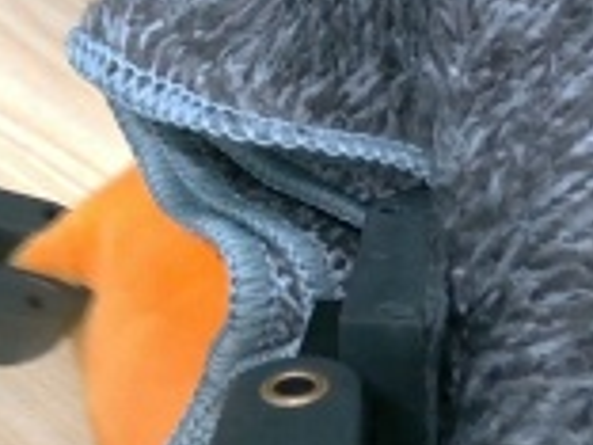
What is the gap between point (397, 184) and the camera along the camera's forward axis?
0.096m

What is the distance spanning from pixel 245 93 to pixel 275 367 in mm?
36

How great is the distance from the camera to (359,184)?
0.098 m

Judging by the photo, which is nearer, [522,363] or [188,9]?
[522,363]

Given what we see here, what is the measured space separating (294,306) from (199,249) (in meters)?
0.023

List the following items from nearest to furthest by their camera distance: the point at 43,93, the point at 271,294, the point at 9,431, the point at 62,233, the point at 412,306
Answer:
the point at 412,306
the point at 271,294
the point at 62,233
the point at 9,431
the point at 43,93

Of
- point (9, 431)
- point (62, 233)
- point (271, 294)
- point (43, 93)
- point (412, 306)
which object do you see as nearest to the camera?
point (412, 306)

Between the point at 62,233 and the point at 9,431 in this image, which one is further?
the point at 9,431

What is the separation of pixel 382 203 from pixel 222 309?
2.7 centimetres

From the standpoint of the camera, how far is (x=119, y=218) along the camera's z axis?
0.141 meters

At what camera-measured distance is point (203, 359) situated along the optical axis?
0.110 metres

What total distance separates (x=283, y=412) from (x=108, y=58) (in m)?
0.051

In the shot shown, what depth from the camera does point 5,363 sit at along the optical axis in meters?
0.165

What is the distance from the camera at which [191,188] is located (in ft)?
0.345

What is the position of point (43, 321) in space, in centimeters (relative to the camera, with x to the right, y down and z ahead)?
(-4.3, 1.7, 15.6)

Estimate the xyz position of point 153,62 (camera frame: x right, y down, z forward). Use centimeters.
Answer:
(-1.6, -1.8, 9.8)

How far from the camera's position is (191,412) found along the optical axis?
0.101 m

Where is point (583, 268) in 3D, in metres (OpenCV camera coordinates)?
(0.028, 0.004, 0.077)

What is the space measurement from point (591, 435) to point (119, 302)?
7.6cm

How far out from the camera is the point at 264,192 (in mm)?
105

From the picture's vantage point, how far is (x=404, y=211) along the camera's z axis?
92 mm

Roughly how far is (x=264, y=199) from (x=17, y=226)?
76 mm

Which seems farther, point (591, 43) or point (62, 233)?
point (62, 233)
